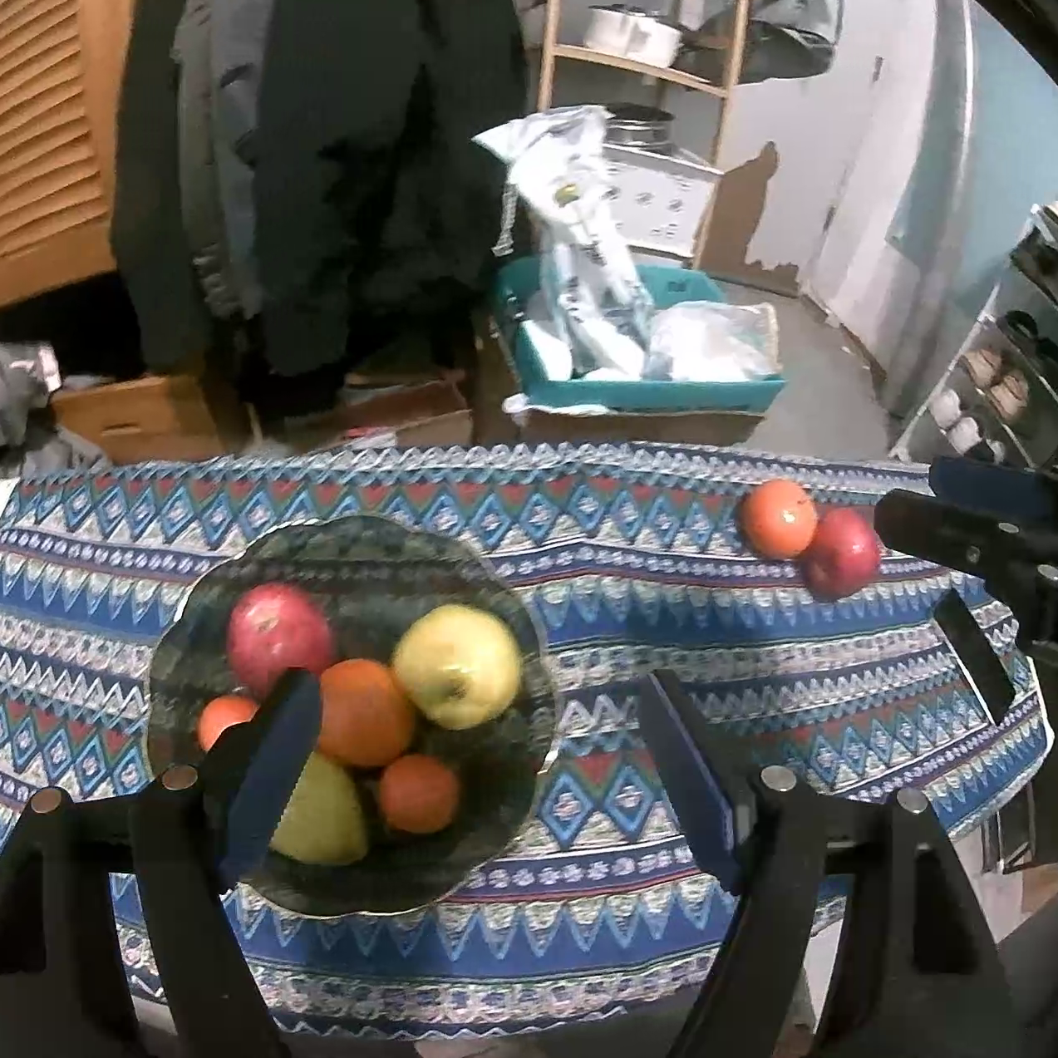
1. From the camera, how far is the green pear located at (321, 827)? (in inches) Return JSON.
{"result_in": 8.4}
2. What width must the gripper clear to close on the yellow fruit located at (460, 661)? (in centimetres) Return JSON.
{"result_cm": 6.3}
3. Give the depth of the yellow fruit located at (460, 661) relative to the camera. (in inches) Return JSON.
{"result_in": 9.7}
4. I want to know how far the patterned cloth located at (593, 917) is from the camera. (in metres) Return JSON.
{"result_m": 0.220}
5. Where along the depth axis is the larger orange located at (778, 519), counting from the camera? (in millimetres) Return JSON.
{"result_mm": 353}
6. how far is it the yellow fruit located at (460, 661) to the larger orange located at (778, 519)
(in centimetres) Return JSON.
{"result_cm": 27.9}
